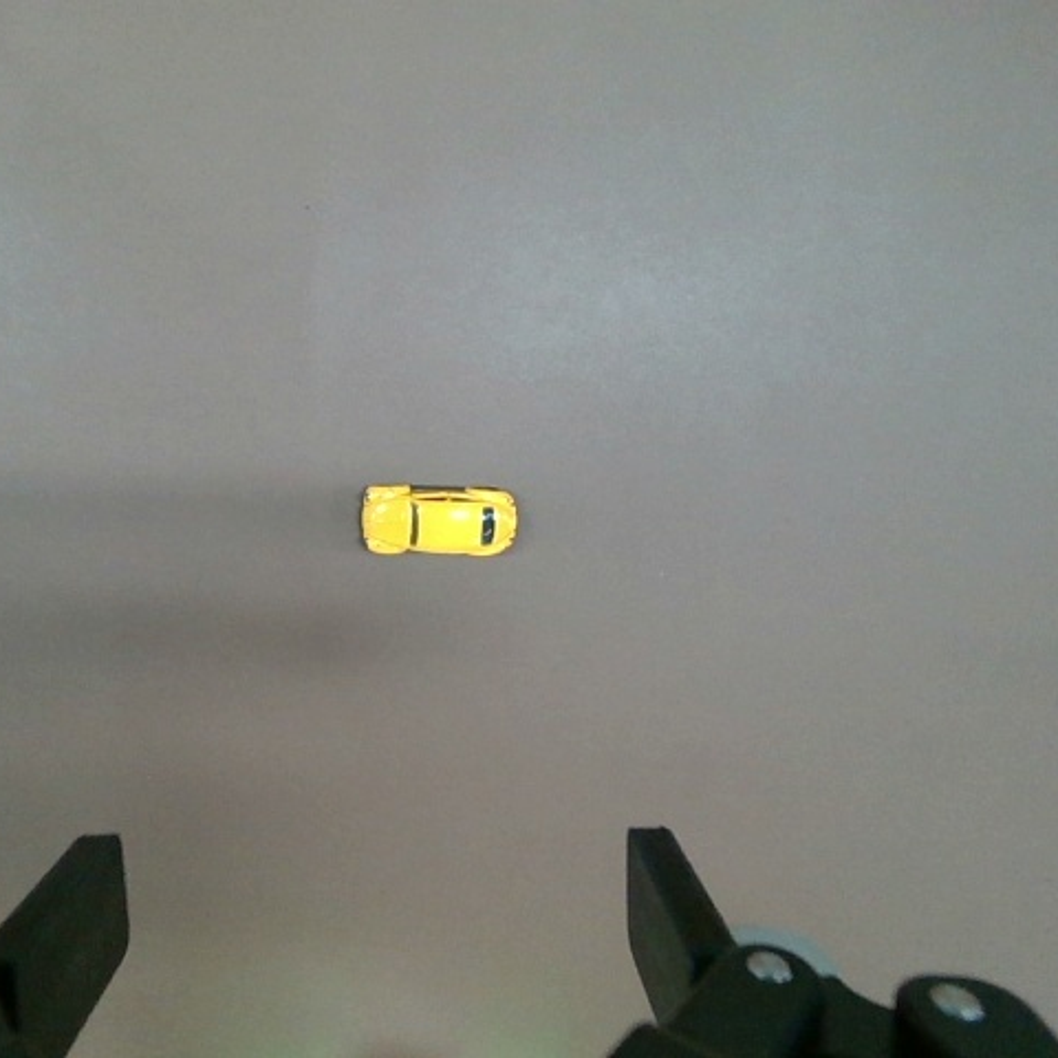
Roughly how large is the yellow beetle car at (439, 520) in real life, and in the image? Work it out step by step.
Real span ≈ 10.4 cm
Opposite edges: (362, 519), (516, 522)
Span in the image = √((516 − 362)² + (522 − 519)²) = 154 px
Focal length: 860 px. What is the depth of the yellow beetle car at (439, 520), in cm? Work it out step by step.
Depth = focal length × real span / span in the image = 860 × 10.4 / 154 = 58.1 cm
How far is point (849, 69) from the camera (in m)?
0.538
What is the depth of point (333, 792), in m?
0.643
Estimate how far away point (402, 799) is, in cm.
64.3
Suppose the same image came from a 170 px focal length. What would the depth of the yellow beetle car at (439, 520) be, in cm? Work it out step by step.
Depth = focal length × real span / span in the image = 170 × 10.4 / 154 = 11.5 cm
